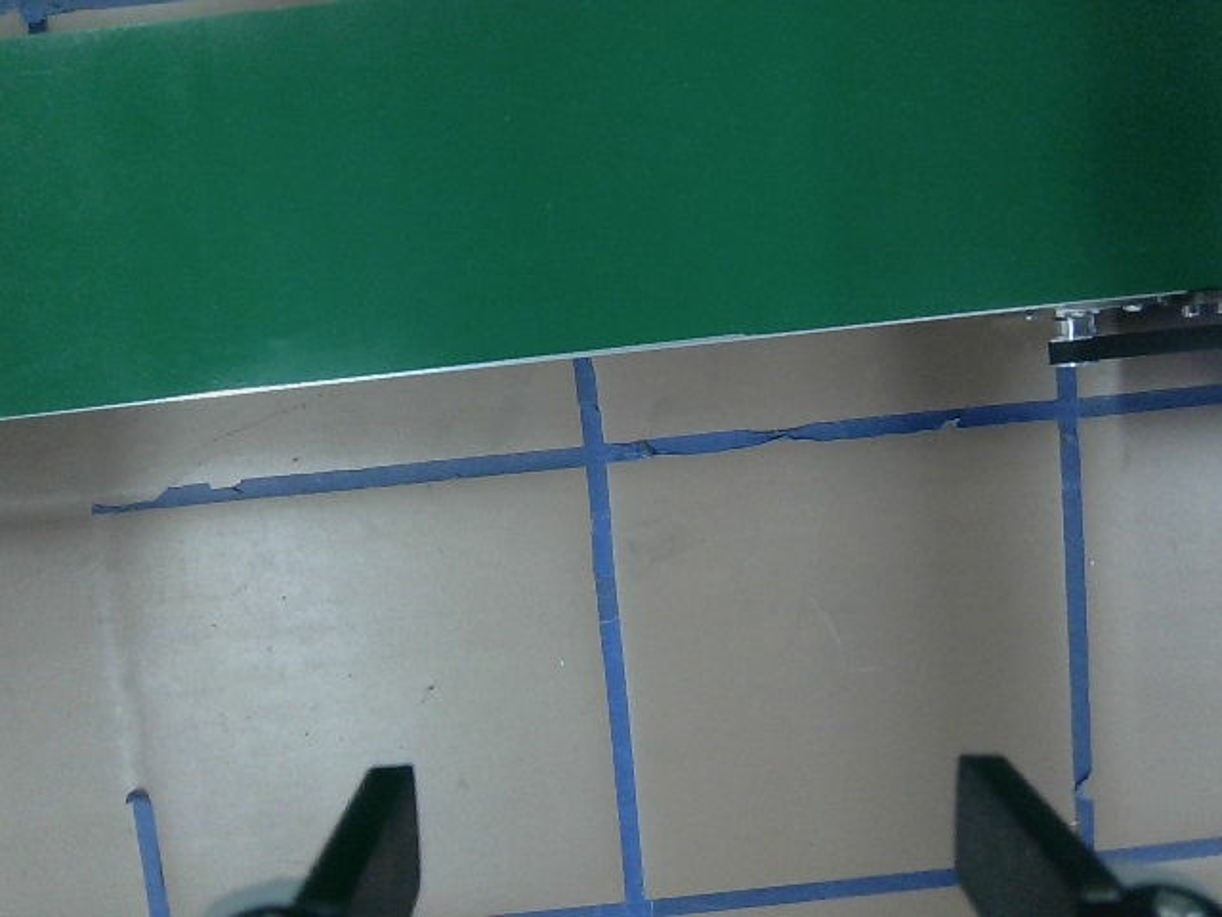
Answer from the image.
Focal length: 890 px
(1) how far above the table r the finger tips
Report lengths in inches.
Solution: ~11.2 in
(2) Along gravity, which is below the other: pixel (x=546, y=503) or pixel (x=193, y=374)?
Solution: pixel (x=546, y=503)
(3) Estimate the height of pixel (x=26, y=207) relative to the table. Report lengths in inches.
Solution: ~2.5 in
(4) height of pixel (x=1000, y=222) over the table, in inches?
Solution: ~2.8 in
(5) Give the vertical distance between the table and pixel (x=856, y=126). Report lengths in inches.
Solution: ~2.8 in
